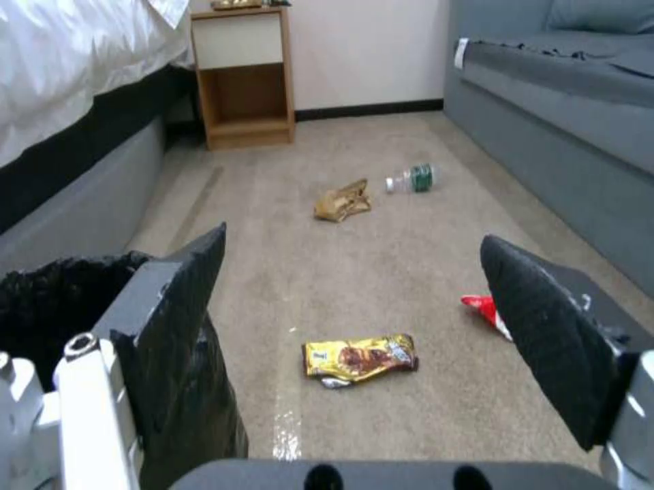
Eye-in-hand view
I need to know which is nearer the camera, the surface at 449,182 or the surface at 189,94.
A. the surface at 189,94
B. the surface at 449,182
B
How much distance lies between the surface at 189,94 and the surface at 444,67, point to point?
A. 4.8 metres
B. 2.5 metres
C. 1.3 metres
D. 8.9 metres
C
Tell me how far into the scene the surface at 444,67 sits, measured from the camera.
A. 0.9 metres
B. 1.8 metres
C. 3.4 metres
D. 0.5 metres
B
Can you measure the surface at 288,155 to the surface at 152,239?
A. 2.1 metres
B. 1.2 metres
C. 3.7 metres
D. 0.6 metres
D
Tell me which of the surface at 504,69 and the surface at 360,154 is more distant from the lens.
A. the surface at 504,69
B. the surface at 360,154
B
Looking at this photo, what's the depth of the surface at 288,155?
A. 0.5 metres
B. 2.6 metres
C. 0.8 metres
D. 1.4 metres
D
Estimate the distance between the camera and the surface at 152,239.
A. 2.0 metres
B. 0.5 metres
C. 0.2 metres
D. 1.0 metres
D
